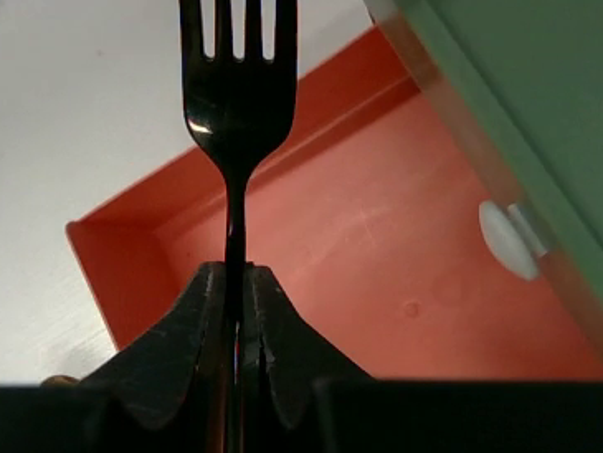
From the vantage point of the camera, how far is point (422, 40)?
142mm

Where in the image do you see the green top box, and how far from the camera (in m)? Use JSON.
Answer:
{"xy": [587, 43], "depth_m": 0.133}

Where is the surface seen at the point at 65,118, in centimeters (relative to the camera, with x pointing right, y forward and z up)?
(-15.8, 41.9, 7.2)

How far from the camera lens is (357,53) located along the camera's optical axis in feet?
0.79

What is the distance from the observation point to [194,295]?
120 millimetres

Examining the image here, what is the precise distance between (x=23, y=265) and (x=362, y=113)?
0.834ft

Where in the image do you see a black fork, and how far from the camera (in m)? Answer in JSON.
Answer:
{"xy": [237, 93], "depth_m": 0.143}

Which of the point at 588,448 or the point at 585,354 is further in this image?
the point at 585,354

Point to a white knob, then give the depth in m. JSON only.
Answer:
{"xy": [512, 240], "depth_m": 0.154}

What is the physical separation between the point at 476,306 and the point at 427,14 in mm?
156

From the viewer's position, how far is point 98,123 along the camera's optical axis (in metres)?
0.41

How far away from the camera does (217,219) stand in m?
0.31

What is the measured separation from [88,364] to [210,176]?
0.17 m

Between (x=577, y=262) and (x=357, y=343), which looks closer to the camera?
(x=577, y=262)

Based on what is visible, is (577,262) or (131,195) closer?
(577,262)

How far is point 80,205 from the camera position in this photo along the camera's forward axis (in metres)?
0.41

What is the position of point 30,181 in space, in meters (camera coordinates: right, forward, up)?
(-0.182, 0.420, 0.030)

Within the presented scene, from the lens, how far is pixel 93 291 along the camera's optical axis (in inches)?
10.27

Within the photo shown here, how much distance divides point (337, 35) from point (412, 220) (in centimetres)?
14.5

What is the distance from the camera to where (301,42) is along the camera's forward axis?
379 millimetres
